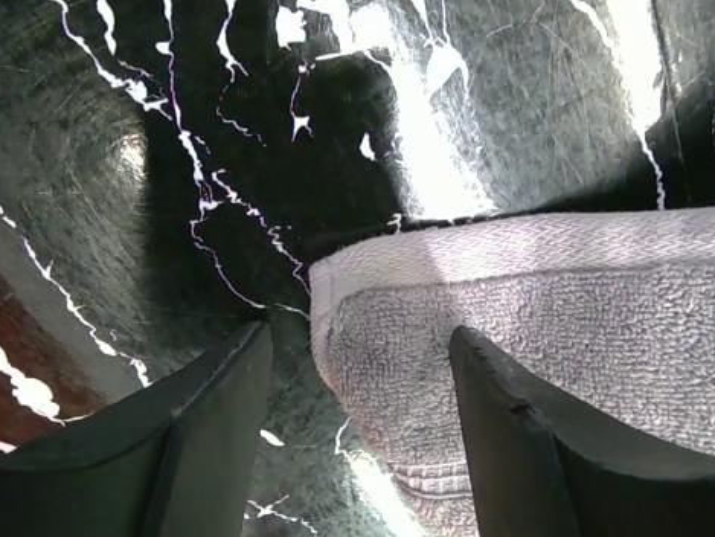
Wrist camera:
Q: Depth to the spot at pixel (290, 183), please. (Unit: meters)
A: 0.14 m
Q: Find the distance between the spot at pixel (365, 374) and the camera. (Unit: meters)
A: 0.15 m
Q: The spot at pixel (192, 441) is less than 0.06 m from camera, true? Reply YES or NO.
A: NO
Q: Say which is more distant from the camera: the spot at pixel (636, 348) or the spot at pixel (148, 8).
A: the spot at pixel (636, 348)
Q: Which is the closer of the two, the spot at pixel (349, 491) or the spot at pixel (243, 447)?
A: the spot at pixel (243, 447)
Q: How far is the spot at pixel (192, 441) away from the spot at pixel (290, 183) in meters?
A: 0.07 m
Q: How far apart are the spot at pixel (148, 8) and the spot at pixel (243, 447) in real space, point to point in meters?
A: 0.09 m
